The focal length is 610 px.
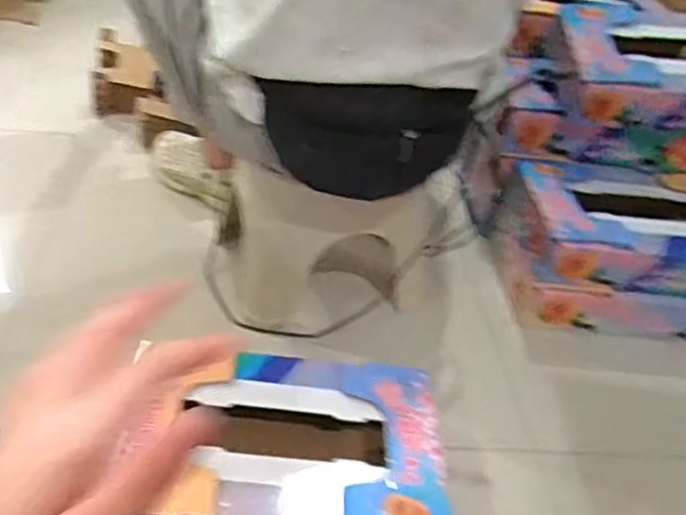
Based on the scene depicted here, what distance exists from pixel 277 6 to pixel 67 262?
66.6 centimetres

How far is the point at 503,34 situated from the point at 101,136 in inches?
37.60

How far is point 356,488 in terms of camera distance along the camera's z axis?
721 millimetres

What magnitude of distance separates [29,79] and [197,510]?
1482 millimetres

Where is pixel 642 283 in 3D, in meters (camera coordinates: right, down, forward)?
(0.507, 0.045, 1.091)

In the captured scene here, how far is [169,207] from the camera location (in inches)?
48.46

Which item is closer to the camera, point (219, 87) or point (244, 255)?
point (219, 87)

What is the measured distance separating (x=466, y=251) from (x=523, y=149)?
9.01 inches

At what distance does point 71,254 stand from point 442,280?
28.02 inches

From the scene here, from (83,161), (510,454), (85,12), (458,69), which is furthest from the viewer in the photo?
(85,12)

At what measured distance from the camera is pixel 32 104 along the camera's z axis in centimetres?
160.9

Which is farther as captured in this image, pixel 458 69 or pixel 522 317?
pixel 522 317

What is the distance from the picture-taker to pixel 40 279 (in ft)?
3.567

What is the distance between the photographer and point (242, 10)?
0.741 meters

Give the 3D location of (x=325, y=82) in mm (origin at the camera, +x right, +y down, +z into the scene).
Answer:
(-22, -210, 733)

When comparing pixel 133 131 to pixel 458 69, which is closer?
pixel 458 69

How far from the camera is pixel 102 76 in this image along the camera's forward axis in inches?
56.11

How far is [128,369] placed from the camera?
0.719ft

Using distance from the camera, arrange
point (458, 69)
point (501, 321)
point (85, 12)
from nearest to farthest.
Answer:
point (458, 69)
point (501, 321)
point (85, 12)

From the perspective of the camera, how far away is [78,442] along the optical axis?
0.658 feet

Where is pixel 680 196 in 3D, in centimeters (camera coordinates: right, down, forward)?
(61.8, -11.3, 118.1)

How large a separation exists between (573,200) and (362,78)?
0.559m

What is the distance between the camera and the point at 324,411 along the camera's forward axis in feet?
2.628
